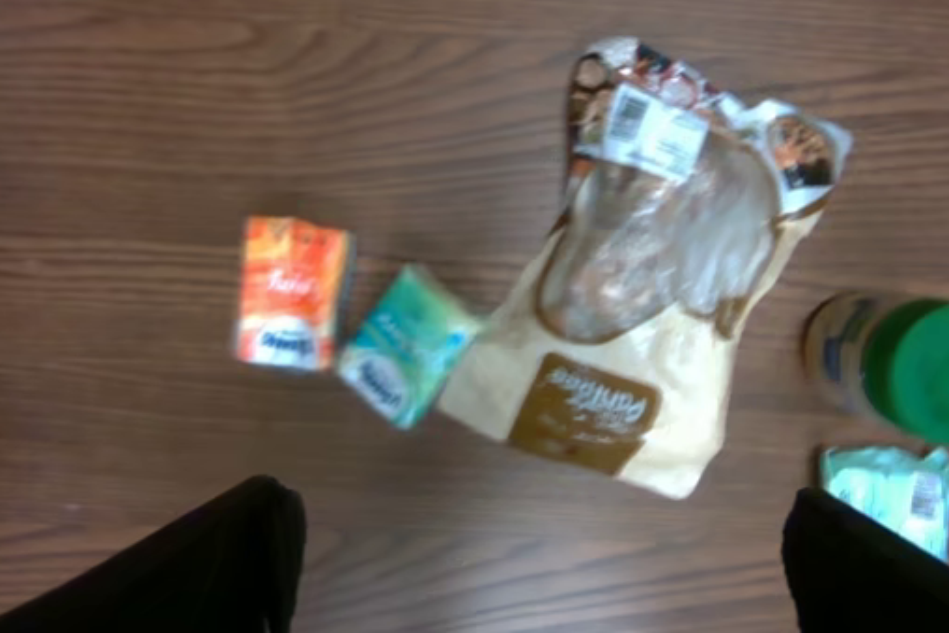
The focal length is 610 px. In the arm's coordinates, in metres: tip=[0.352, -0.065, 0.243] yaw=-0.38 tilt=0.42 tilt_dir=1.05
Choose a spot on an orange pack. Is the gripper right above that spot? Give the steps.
Orange pack: at (297, 262)
Going straight down, the gripper lands at: (508, 346)
Gap right in the image ≈ -0.109 m
Gap up in the image ≈ 0.043 m
Image right, in the arm's axes = (cos(yaw), sin(yaw)) = (cos(-0.38), sin(-0.38)) = (0.929, -0.371)
Image up, in the arm's axes = (-sin(yaw), cos(yaw)) = (0.371, 0.929)
Move = gap right · image right + gap up · image up = -0.109 · (0.929, -0.371) + 0.043 · (0.371, 0.929) = (-0.085, 0.080) m
Target = tip + move = (0.352, -0.065) + (-0.085, 0.080) = (0.267, 0.015) m
Length of the move = √((-0.085)² + 0.080²) = 0.117 m
Lined up (within 0.02 m)? 0.117 ≥ 0.02, so no
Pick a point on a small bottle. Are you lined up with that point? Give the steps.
Small bottle: at (916, 359)
Going straight down, the gripper lands at: (508, 346)
Gap right in the image ≈ 0.181 m
Gap up in the image ≈ 0.003 m
Image right, in the arm's axes = (cos(yaw), sin(yaw)) = (cos(-0.38), sin(-0.38)) = (0.929, -0.371)
Image up, in the arm's axes = (-sin(yaw), cos(yaw)) = (0.371, 0.929)
Move = gap right · image right + gap up · image up = 0.181 · (0.929, -0.371) + 0.003 · (0.371, 0.929) = (0.169, -0.064) m
Target = tip + move = (0.352, -0.065) + (0.169, -0.064) = (0.521, -0.129) m
Length of the move = √(0.169² + (-0.064)²) = 0.181 m
Lined up (within 0.02 m)? 0.181 ≥ 0.02, so no
